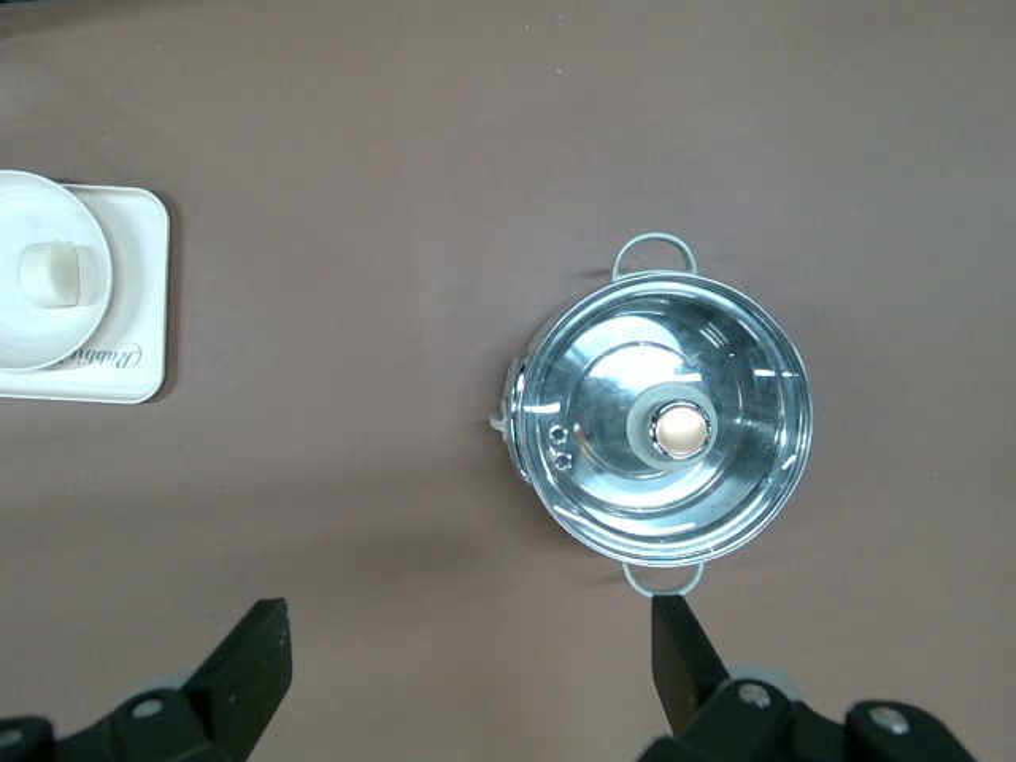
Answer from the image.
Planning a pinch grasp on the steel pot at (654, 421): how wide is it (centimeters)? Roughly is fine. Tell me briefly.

The width of the steel pot at (654, 421) is 24 centimetres.

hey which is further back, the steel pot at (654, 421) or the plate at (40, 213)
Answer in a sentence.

Of the pair the steel pot at (654, 421) and the plate at (40, 213), the one farther out is the plate.

